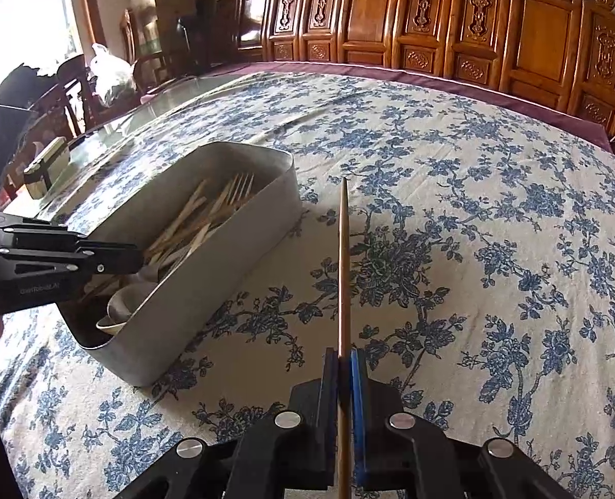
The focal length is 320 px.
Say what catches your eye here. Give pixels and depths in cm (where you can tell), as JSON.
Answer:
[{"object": "small box", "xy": [44, 167]}, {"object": "white bag", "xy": [111, 70]}, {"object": "tray", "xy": [223, 223]}, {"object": "blue floral tablecloth", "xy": [524, 269], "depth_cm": 20.0}]

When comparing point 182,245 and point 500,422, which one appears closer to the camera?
point 500,422

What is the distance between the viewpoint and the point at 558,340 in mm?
154

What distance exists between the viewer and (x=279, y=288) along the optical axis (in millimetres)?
221

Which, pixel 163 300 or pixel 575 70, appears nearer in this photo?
pixel 163 300

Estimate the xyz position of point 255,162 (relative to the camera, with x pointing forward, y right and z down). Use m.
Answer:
(0.283, -0.049, -0.081)

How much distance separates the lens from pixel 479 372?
6.05 inches

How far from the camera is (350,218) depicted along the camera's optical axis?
0.264 metres

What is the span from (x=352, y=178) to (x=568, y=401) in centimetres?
26.9

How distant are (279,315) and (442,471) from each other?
0.160 metres

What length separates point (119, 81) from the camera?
1444 mm

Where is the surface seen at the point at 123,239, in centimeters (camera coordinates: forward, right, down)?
(24.8, -16.5, -1.3)

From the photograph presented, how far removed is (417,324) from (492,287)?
0.066 meters

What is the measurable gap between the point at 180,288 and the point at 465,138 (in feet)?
1.225

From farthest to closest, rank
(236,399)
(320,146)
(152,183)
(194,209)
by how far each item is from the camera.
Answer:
(320,146) > (194,209) > (152,183) > (236,399)

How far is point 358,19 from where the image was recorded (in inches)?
42.43

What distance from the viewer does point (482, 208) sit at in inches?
10.02

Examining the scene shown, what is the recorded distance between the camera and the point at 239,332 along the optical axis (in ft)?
0.653
